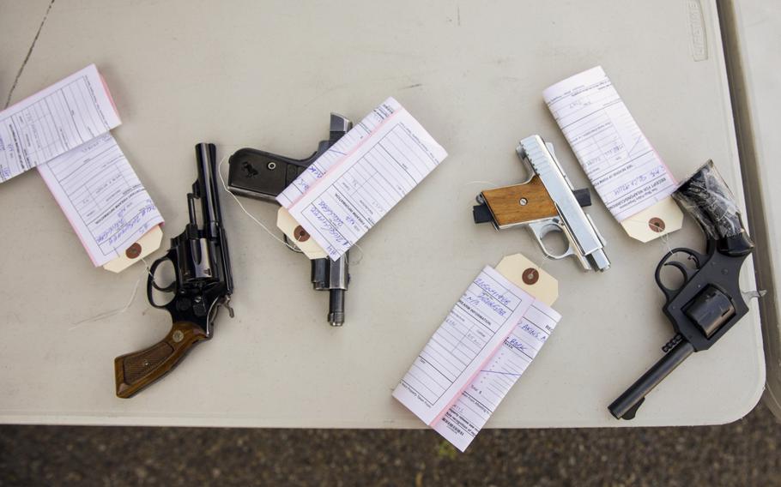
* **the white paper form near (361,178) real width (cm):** 7.0
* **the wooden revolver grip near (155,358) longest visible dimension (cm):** 8.4
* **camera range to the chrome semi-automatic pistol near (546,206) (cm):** 59.0
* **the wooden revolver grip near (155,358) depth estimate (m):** 0.589
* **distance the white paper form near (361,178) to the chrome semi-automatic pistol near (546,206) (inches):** 6.1
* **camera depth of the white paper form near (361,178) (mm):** 603
